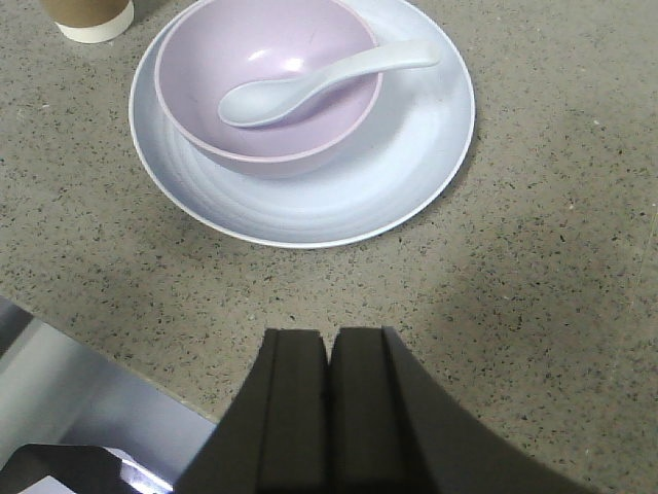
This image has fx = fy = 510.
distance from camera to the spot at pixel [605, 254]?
321 millimetres, roughly.

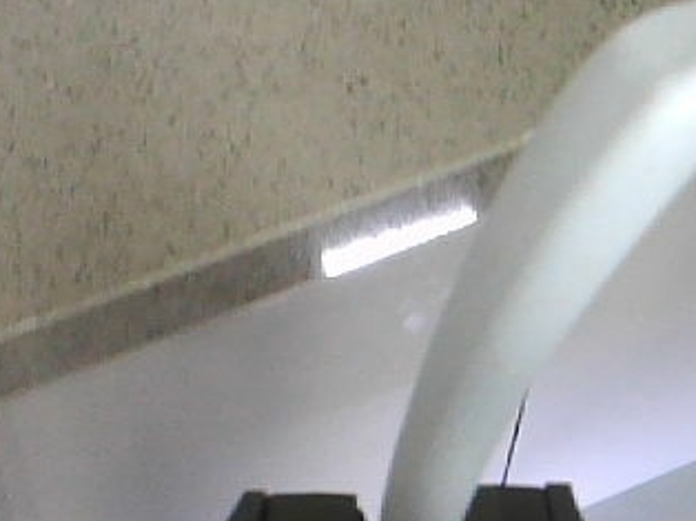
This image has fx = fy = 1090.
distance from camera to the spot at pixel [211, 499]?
593 millimetres, roughly.

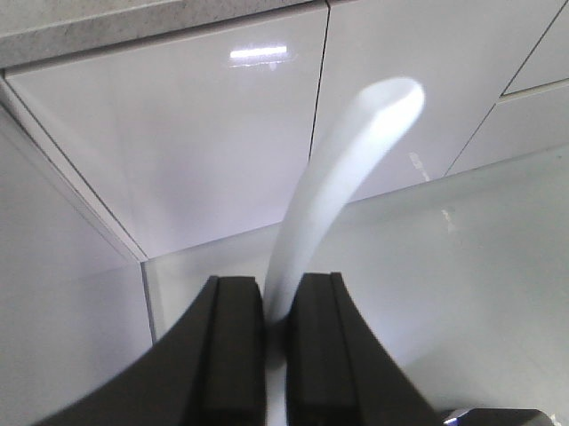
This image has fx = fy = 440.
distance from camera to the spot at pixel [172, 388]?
68 millimetres, roughly.

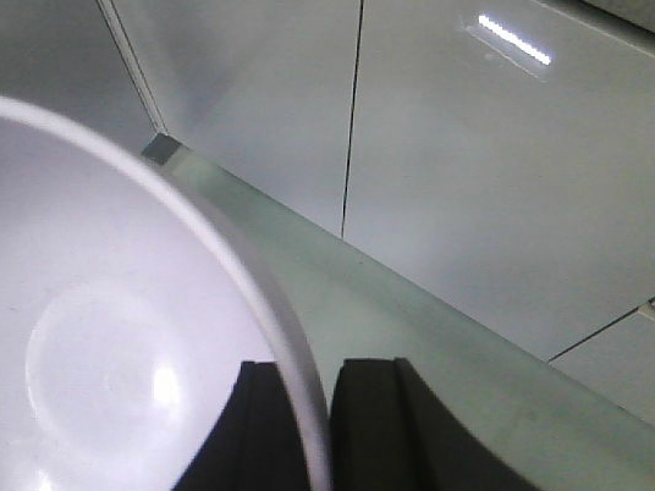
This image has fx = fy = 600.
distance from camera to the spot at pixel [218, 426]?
90 millimetres, roughly.

